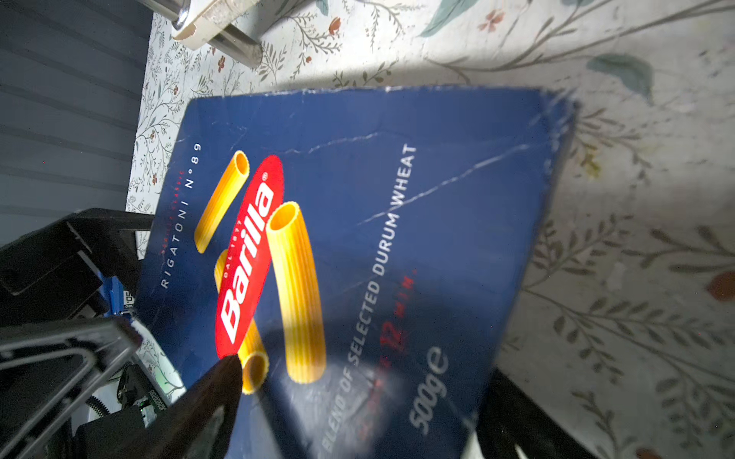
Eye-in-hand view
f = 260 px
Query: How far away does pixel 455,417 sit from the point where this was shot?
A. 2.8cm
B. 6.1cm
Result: B.
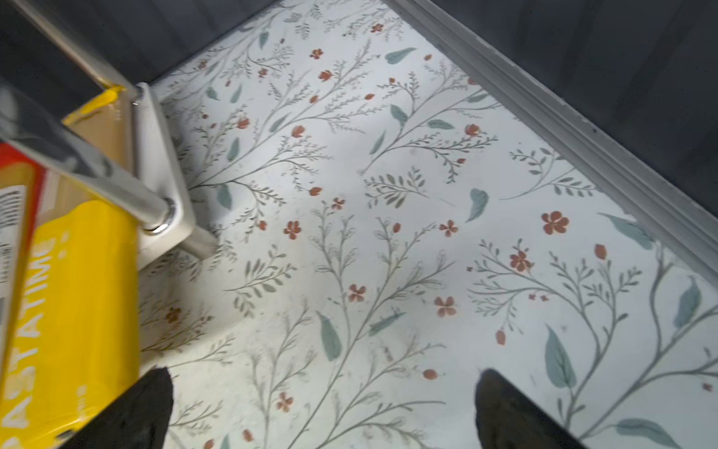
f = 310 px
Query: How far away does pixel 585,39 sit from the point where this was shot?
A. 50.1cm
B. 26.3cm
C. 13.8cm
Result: B.
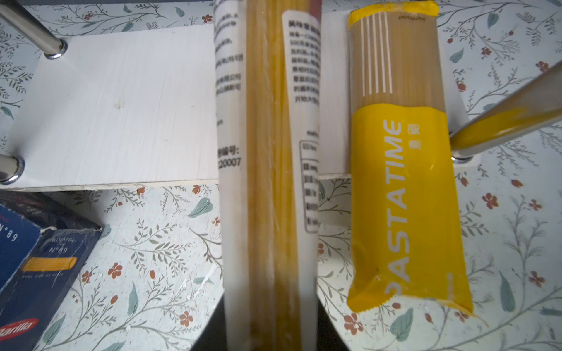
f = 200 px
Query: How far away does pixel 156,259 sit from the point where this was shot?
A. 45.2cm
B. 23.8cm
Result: B.
